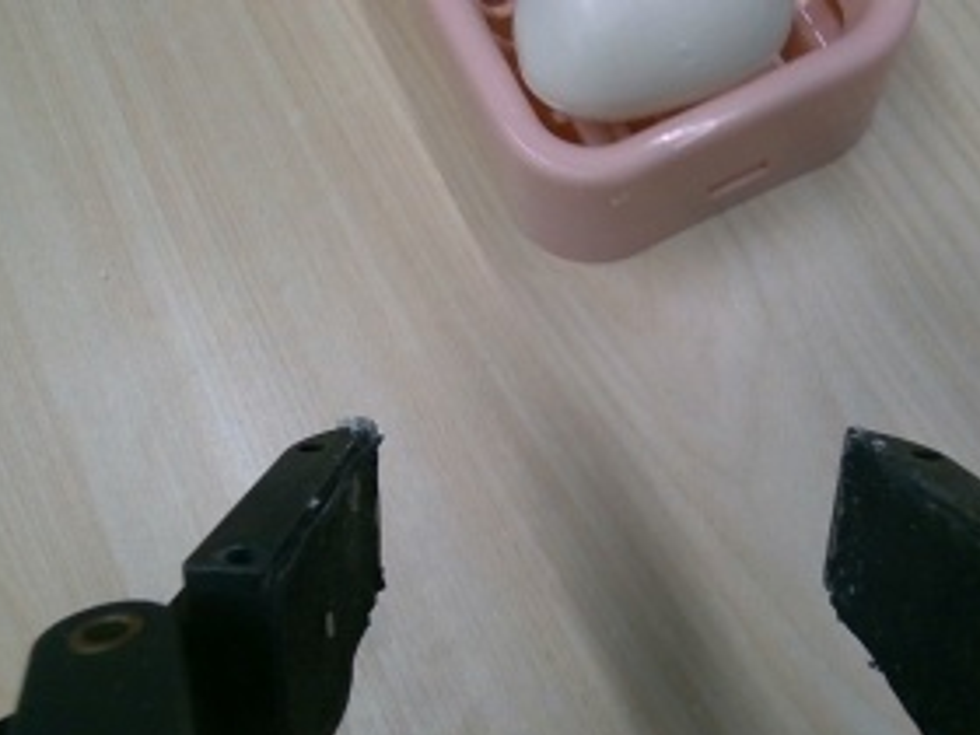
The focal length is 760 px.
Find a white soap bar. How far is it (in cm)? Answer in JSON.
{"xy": [621, 61], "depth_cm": 13.2}
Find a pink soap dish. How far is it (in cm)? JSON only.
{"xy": [607, 183], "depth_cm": 13.8}
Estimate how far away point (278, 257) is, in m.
0.177
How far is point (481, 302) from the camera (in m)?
0.169
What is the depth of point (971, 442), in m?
0.153
